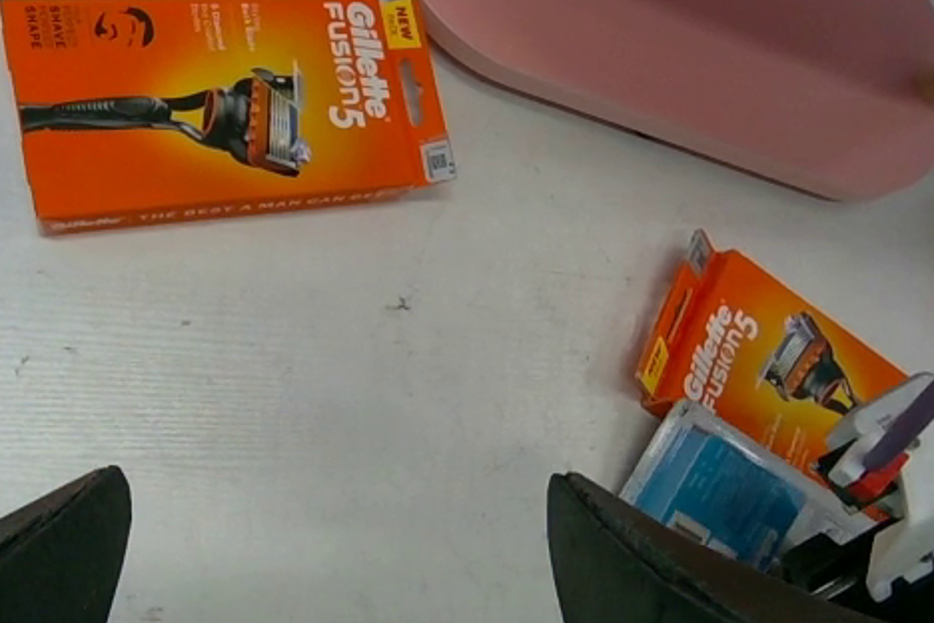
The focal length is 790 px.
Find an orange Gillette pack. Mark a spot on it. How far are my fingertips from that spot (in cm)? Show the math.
Where the fingertips would meet: at (340, 485), depth ≈ 14.9 cm
Orange Gillette pack: at (164, 106), depth ≈ 34.3 cm
Ahead = object depth − fingertip depth = 34.3 − 14.9 = 19.4 cm
Right of the fingertips ≈ -8.4 cm
Down from the fingertips ≈ -14.3 cm
Total distance = √(ahead² + right² + down²) = √(19.4² + (-8.4)² + (-14.3)²) = 25.5 cm
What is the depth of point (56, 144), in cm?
32.6
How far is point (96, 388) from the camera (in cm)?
34.3
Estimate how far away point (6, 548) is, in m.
0.10
